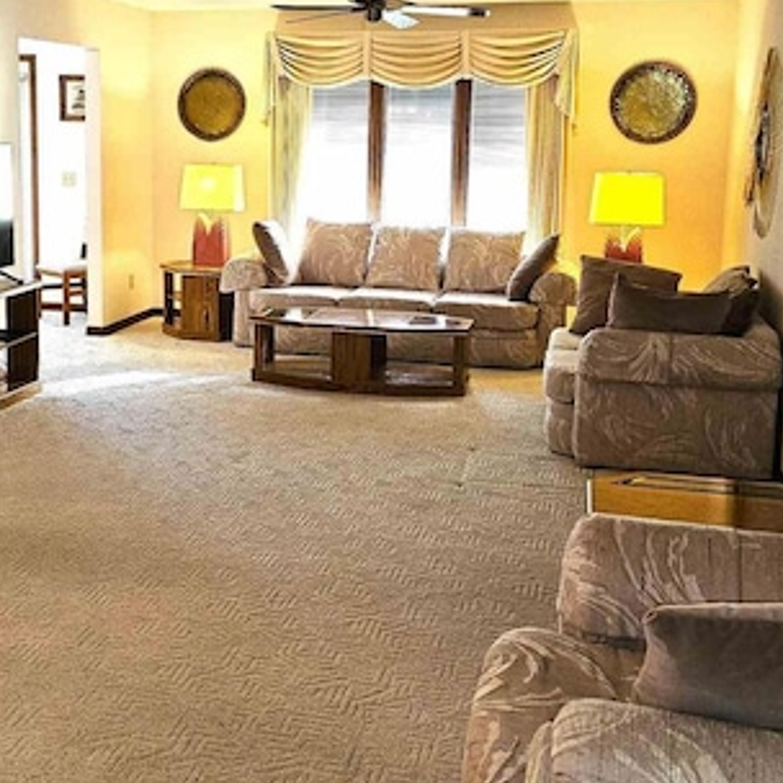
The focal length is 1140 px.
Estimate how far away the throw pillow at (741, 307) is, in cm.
525.4
